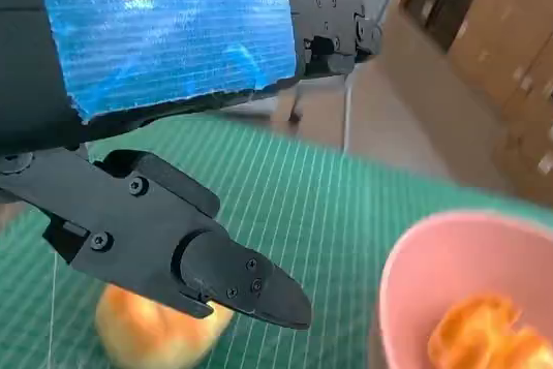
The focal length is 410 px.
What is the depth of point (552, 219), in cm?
43.7
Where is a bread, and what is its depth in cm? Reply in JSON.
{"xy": [154, 342], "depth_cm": 21.1}
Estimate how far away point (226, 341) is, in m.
0.252
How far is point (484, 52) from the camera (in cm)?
209.4
